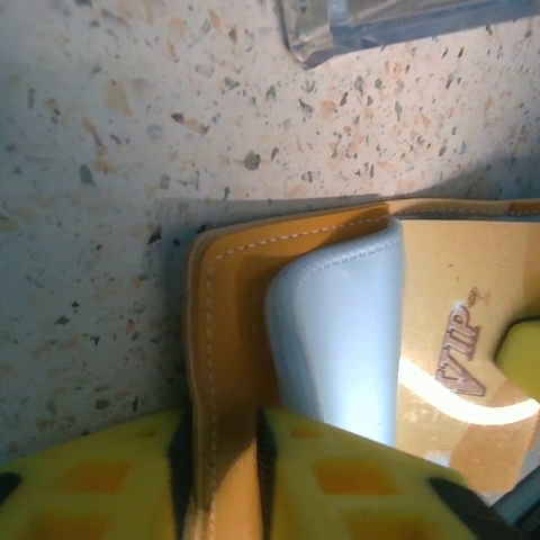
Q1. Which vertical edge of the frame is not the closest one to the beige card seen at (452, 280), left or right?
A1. left

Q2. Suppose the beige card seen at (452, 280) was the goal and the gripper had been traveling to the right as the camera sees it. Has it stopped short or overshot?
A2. stopped short

